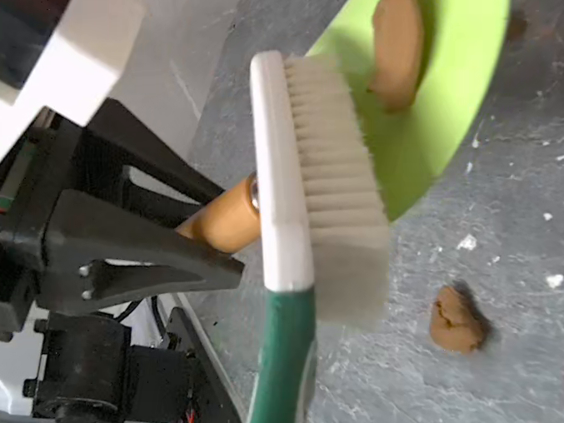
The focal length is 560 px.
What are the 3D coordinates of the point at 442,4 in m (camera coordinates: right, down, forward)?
(0.041, -0.050, 0.143)

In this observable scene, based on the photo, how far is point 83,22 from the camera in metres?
0.149

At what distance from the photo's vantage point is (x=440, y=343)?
0.924ft

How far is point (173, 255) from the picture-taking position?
0.714 feet

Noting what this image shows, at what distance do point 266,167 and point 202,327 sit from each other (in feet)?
1.496

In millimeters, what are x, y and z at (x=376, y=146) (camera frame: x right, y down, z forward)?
(26, -17, 159)

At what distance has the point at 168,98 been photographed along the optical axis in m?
0.739

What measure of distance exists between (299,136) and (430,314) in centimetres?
19.4

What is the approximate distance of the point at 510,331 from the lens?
0.262m

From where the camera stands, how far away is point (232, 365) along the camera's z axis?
1.610ft

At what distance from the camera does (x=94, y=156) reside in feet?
0.744

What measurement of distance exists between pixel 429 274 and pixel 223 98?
409mm

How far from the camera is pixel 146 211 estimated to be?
0.241 meters

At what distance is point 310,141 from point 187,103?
25.21 inches

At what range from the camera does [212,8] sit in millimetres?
729

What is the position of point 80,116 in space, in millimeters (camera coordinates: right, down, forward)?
(-61, -27, 164)

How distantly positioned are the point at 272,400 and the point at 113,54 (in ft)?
0.332
